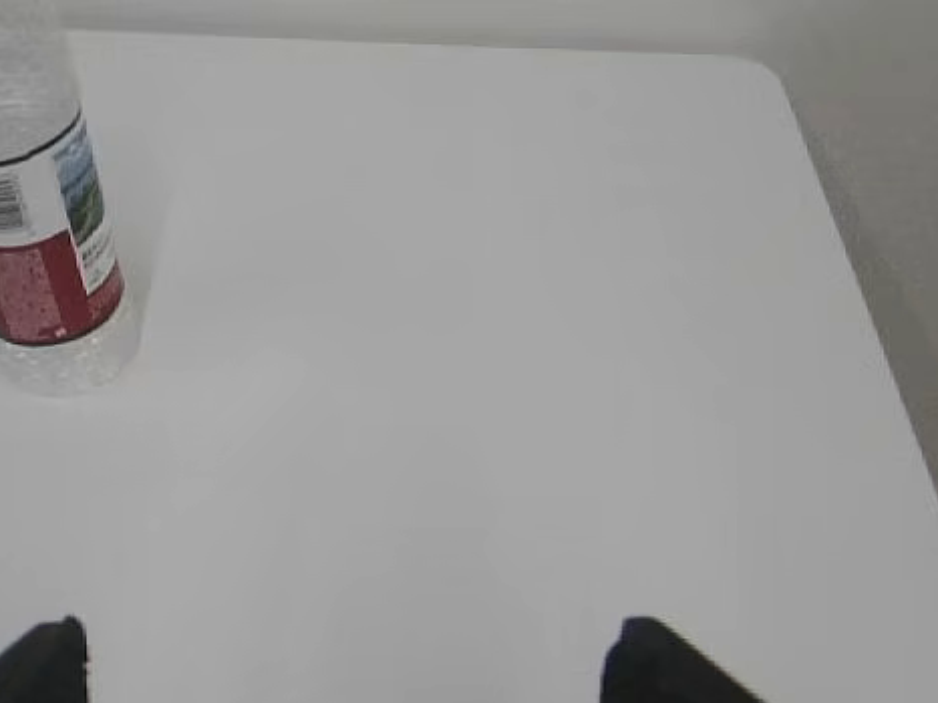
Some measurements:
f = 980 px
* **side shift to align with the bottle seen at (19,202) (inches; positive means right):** -4
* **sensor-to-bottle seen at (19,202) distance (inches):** 14
